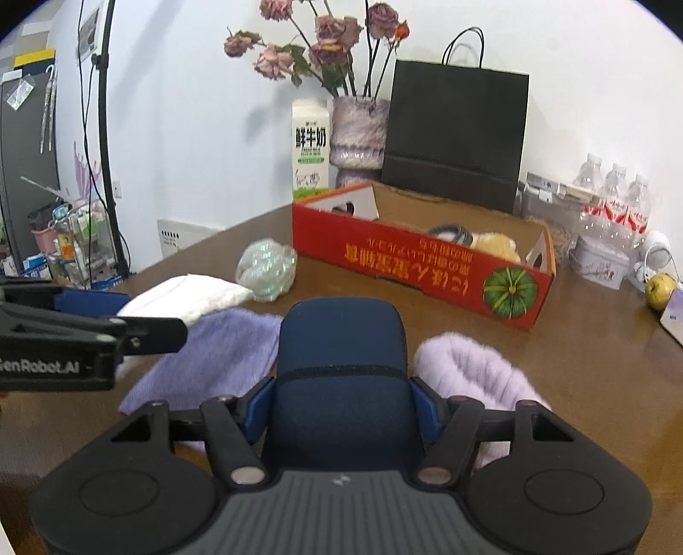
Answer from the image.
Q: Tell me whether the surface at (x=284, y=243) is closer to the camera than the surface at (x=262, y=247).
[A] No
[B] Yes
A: [A] No
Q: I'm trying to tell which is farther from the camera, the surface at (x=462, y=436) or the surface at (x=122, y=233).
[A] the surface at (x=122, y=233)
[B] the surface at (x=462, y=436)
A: [A] the surface at (x=122, y=233)
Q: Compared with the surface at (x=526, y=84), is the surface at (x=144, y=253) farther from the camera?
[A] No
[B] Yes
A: [B] Yes
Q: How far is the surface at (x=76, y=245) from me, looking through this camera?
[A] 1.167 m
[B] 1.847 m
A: [A] 1.167 m
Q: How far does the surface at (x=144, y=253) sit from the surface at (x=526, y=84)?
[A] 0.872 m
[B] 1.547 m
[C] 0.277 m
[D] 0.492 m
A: [B] 1.547 m
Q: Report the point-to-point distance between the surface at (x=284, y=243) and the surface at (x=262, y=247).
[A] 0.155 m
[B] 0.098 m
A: [A] 0.155 m
